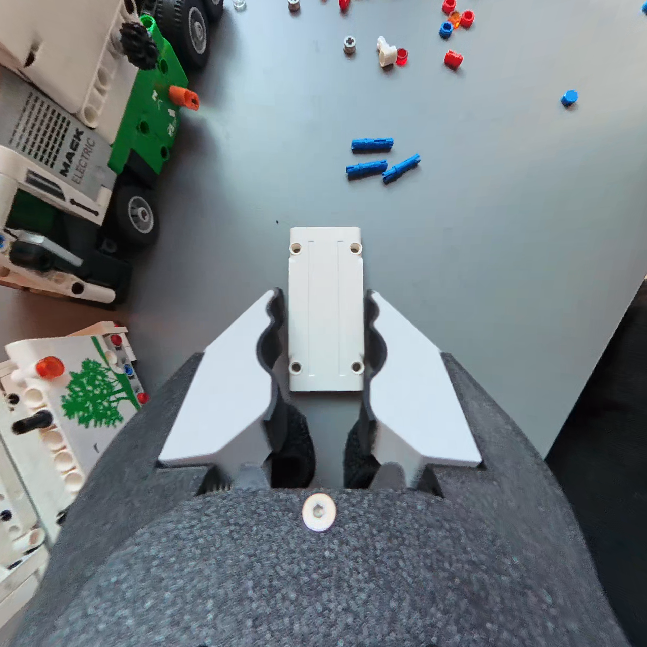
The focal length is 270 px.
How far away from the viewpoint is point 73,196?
10.3 centimetres

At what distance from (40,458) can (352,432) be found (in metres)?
0.15

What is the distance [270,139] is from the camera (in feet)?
0.53

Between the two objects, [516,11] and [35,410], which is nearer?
[35,410]

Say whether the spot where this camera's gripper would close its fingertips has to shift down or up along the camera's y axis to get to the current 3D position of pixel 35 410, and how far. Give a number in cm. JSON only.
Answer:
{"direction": "down", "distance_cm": 4.5}

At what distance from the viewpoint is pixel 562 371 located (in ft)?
0.49

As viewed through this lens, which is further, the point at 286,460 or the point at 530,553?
the point at 286,460

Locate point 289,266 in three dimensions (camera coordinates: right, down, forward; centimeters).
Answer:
(-1.9, -3.1, 14.8)

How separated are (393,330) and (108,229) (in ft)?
0.47

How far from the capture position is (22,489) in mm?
130

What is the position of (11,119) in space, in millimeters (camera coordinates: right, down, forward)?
(-98, -64, 85)

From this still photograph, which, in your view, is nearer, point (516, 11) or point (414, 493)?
point (414, 493)

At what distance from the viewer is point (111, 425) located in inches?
4.48

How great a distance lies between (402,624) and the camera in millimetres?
38

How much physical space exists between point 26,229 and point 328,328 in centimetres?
12.7

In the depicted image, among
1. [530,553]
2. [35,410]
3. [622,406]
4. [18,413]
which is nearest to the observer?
[530,553]

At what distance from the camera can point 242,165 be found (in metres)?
0.16

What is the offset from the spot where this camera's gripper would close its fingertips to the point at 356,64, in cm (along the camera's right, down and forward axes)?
(2.0, -14.4, 1.3)

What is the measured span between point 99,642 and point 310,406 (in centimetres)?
11.4

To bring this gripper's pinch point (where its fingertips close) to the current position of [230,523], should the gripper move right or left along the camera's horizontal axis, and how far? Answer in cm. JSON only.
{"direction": "left", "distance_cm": 1.6}

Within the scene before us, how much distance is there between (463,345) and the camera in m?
0.15

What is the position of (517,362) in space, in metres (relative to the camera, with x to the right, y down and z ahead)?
(0.108, 0.022, 0.151)

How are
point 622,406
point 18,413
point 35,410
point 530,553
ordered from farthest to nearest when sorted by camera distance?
point 622,406, point 18,413, point 35,410, point 530,553

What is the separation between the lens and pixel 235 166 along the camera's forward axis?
0.523ft

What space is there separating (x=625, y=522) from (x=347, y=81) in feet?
0.96

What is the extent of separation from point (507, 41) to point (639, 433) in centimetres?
24.3

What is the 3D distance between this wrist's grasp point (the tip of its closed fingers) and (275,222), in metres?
0.05
